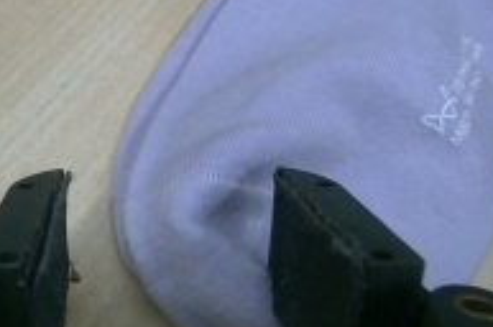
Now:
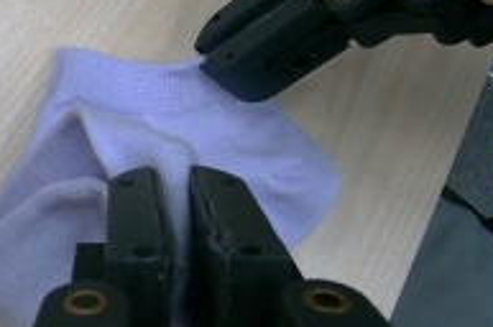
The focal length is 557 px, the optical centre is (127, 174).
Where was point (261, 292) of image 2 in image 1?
on the gripper
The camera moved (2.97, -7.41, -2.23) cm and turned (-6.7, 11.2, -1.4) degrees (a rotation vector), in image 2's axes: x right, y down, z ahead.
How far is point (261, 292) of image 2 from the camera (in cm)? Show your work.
Same point in image 1: it moves with the camera, so can't triangulate
Depth ≈ 7.5 cm
